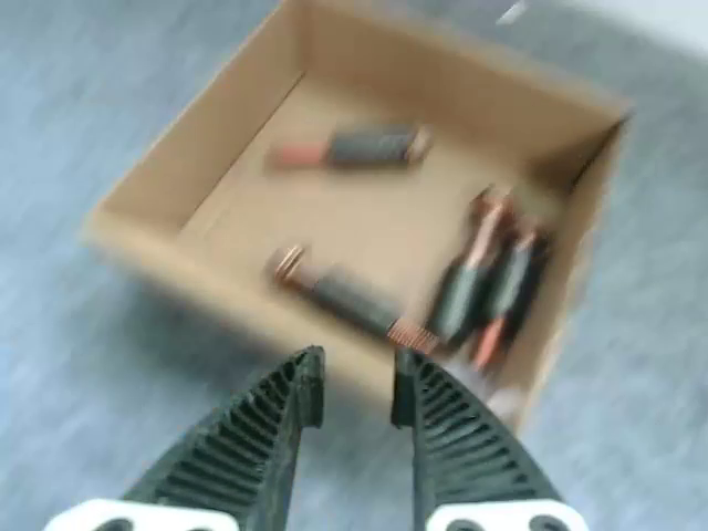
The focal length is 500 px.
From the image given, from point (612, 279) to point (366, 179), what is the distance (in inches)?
4.74

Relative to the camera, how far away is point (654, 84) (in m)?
0.275

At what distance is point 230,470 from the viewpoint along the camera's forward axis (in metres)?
0.083

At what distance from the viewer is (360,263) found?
0.220 meters

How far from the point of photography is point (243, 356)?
7.95 inches

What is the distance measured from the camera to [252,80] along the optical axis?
21.7 centimetres

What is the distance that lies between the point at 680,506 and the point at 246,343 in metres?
0.178

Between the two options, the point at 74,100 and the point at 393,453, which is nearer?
the point at 393,453

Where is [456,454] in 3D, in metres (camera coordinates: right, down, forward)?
(0.016, 0.033, 0.087)

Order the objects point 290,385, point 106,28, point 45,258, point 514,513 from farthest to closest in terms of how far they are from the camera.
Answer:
point 106,28 → point 45,258 → point 290,385 → point 514,513

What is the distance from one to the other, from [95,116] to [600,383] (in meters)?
0.264

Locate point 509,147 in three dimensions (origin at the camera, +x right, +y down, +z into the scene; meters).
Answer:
(0.070, -0.058, 0.245)

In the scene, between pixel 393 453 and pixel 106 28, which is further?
pixel 106 28

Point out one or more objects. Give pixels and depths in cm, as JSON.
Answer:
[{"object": "cardboard box", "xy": [210, 144], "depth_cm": 20.8}]

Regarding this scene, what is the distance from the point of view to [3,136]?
0.241 metres

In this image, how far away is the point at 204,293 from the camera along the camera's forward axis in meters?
0.157

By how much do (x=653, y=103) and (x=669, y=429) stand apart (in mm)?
172

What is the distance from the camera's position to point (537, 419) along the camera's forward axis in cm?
19.7
